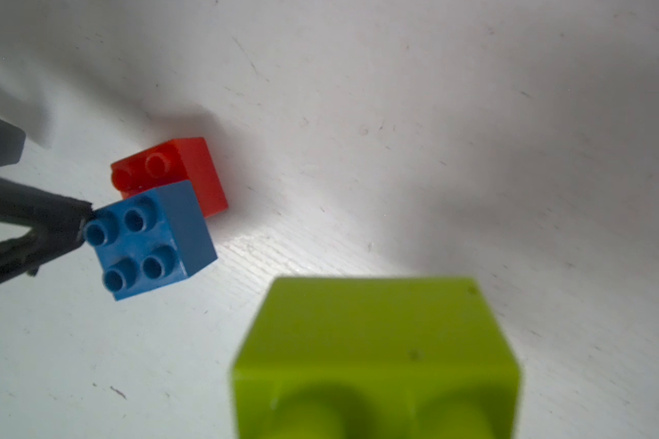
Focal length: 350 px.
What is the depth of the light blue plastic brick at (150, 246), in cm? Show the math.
True span ≈ 3.1 cm
Endpoints: (133, 196), (164, 285)
Span in pixels = √((164 − 133)² + (285 − 196)²) = 94 px
Distance from the camera = focal length × true span ÷ span in pixels = 350 × 3.1 ÷ 94 = 11.5 cm
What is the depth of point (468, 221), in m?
0.14
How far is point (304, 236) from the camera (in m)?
0.15
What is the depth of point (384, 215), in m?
0.14
